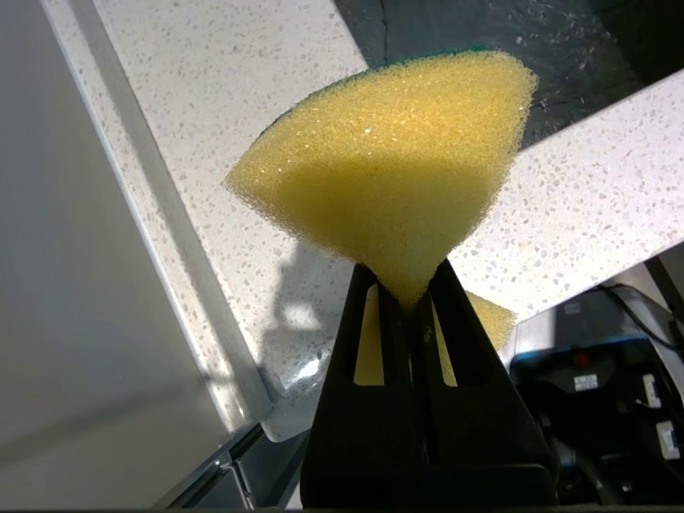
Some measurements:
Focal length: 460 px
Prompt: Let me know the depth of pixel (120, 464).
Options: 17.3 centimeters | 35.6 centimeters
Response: 17.3 centimeters

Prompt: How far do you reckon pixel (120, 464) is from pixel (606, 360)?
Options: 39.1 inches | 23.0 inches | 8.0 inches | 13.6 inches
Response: 39.1 inches

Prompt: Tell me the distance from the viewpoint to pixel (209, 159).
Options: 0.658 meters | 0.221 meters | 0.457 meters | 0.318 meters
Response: 0.318 meters

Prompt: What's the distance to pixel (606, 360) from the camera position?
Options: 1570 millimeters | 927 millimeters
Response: 927 millimeters

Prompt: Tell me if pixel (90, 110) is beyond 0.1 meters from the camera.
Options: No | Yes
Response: Yes

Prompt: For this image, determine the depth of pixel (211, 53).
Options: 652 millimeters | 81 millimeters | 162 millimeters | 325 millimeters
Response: 325 millimeters

